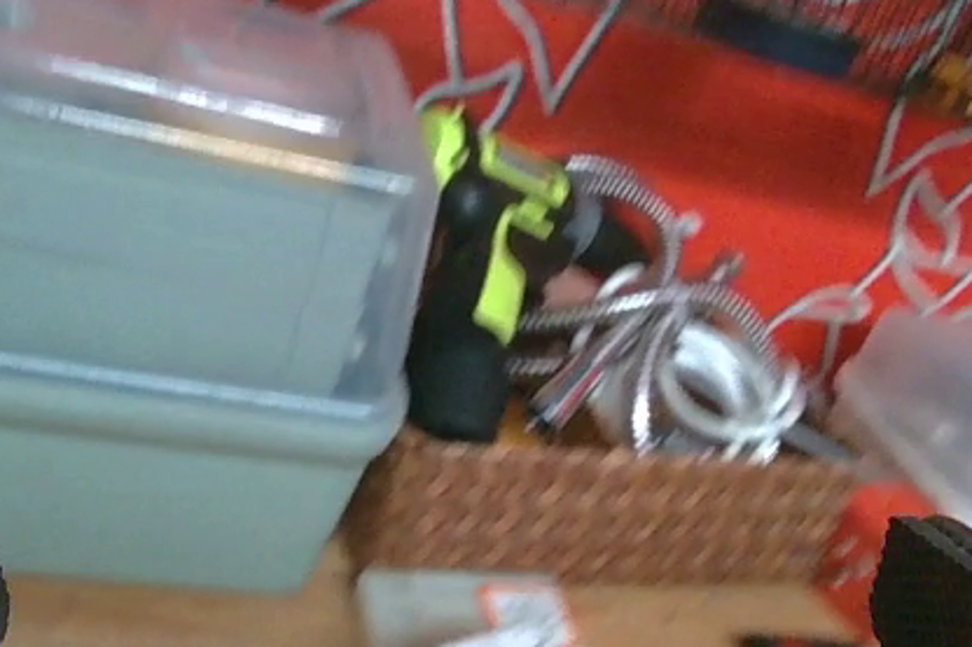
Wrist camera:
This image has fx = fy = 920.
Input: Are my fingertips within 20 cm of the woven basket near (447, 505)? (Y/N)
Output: N.
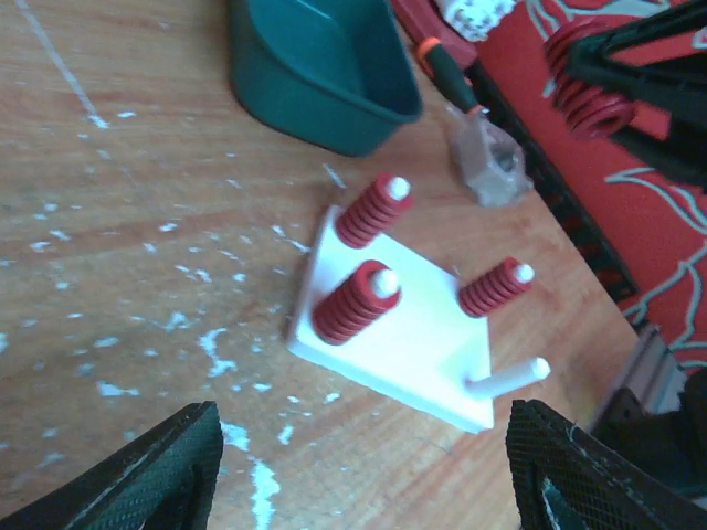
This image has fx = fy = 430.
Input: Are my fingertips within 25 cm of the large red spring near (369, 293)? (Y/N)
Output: Y.
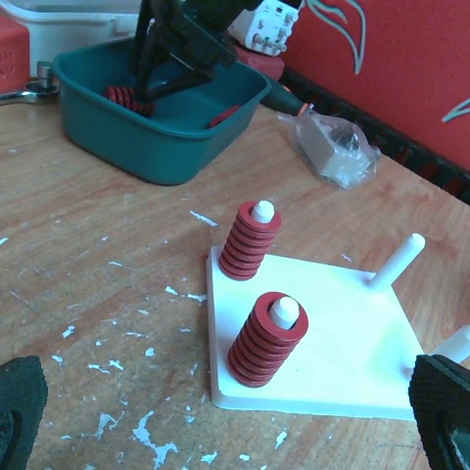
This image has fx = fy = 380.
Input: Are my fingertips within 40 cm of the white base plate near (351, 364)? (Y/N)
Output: Y.
